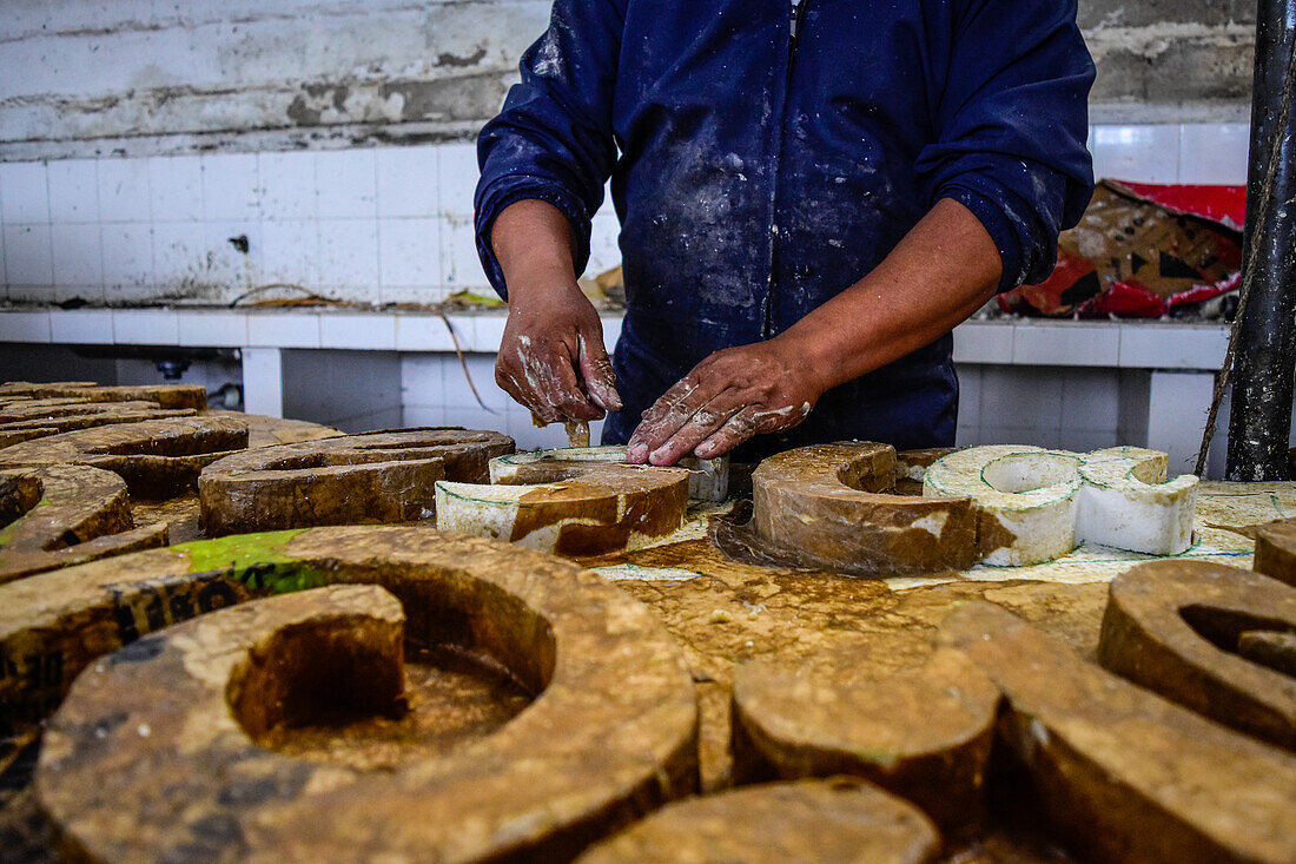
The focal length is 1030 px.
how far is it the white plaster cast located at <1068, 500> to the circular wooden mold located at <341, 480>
53.0 cm
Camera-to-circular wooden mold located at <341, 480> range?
78.4 cm
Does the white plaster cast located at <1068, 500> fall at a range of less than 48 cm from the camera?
no
